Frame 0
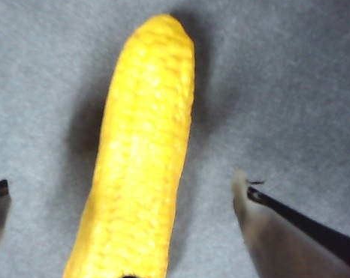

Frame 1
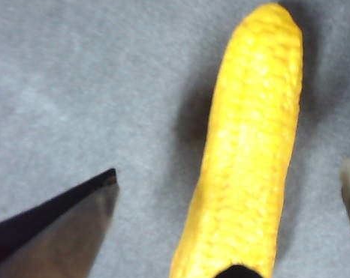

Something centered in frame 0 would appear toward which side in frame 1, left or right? right
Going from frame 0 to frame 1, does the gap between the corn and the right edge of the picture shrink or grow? shrink
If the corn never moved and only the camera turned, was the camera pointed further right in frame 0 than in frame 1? yes
